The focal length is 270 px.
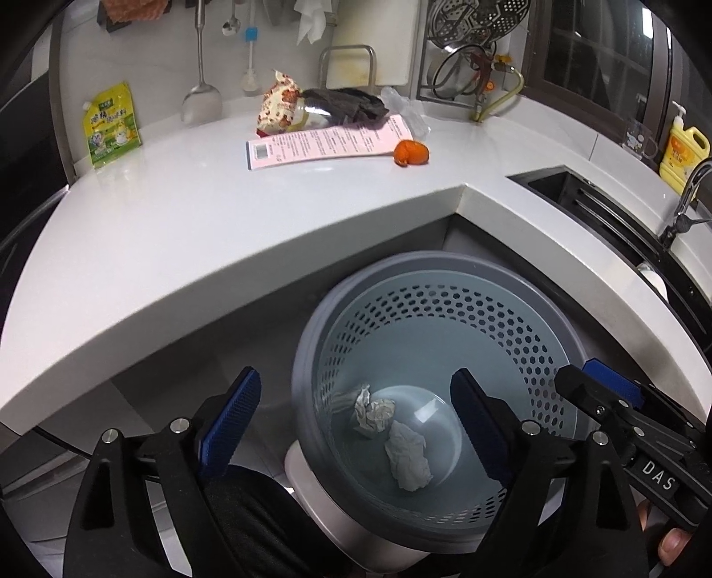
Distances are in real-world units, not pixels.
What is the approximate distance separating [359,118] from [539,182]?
0.291 m

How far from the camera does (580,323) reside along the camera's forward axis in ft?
0.695

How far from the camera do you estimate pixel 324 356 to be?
0.700ft

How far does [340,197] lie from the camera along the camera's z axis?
0.199 metres

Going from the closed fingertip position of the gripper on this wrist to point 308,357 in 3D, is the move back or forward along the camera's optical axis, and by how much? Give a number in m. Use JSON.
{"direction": "forward", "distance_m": 0.053}

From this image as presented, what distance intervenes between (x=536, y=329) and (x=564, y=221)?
124mm

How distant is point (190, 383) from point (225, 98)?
2.104 ft

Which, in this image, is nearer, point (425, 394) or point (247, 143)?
point (247, 143)

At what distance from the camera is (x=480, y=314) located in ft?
0.972

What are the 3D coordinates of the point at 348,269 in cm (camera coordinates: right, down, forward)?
(-0.7, -2.5, 23.8)

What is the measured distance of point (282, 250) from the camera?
0.530 ft

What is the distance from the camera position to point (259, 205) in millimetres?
186

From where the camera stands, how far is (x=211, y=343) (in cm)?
18.0

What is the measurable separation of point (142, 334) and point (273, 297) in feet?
0.335

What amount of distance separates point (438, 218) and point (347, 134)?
5.60 inches

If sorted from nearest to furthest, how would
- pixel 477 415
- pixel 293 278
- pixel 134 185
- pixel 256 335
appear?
1. pixel 477 415
2. pixel 293 278
3. pixel 256 335
4. pixel 134 185

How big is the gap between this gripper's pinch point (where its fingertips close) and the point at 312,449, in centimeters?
6.3

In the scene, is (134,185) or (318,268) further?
(134,185)

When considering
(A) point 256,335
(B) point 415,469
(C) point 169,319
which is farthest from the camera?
(B) point 415,469

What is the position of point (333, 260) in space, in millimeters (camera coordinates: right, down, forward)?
(-17, -27, 199)

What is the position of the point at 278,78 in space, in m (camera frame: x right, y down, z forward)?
(-0.096, -0.272, 0.247)

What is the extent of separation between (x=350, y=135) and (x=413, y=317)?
22.4 cm

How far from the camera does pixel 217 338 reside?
0.599 feet

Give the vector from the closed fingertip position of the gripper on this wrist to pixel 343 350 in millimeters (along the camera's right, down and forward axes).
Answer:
(-12, 17, 135)

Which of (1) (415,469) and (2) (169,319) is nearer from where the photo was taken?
(2) (169,319)

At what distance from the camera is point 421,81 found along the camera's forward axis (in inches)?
18.61

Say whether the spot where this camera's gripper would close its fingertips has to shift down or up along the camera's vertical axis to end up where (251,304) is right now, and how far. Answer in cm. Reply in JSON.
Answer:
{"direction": "up", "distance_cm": 3.0}
